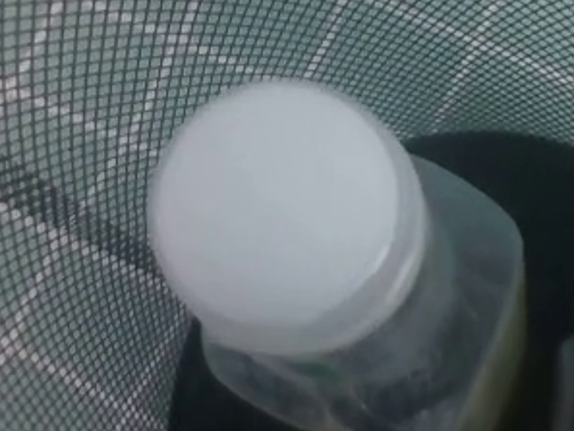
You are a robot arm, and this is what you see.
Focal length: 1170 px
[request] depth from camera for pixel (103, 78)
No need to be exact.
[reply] roughly 42 cm
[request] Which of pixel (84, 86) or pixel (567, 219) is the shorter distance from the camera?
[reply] pixel (567, 219)
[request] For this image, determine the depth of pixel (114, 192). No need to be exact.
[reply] roughly 41 cm
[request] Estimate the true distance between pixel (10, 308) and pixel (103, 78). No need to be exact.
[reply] roughly 8 cm
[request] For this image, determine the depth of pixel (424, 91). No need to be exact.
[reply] roughly 39 cm
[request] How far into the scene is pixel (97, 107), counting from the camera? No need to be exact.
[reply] roughly 42 cm
